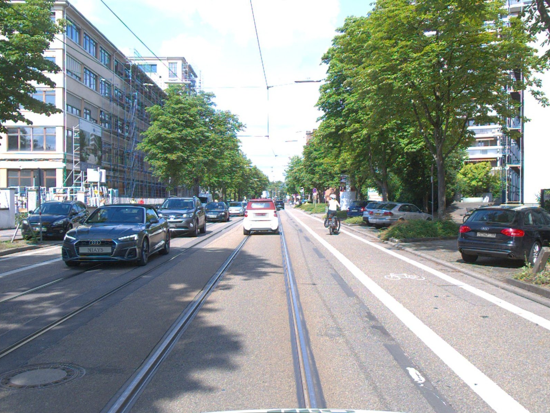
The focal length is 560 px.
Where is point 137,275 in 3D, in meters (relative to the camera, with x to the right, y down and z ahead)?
(-2.80, 1.34, 11.36)

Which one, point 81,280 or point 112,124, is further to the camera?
point 112,124

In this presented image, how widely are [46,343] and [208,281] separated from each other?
4.71m

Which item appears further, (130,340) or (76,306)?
(76,306)

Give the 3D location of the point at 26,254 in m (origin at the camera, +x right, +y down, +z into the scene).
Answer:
(-7.46, 1.38, 16.79)

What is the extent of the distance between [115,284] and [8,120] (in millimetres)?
10180

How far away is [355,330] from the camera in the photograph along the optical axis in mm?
6702

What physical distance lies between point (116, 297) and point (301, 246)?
9.89 metres

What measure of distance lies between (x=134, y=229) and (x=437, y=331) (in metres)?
8.21

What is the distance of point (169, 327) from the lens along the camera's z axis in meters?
6.73

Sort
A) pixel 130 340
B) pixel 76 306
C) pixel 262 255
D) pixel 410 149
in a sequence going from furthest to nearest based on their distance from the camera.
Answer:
1. pixel 410 149
2. pixel 262 255
3. pixel 76 306
4. pixel 130 340

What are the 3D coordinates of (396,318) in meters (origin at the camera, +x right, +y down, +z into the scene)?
(1.63, 1.43, 7.42)

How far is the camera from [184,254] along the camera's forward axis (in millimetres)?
15950

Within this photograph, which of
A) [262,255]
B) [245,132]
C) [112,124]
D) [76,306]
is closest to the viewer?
[76,306]

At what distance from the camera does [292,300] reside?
858 cm

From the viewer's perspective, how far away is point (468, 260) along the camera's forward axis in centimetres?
1439

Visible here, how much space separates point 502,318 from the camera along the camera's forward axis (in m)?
7.51

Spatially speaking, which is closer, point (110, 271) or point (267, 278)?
point (267, 278)

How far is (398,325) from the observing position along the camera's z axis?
272 inches

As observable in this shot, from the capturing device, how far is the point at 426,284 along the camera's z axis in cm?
1044

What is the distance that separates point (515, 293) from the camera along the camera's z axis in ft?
31.5

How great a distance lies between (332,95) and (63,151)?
109ft

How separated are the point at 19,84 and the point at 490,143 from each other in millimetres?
71563
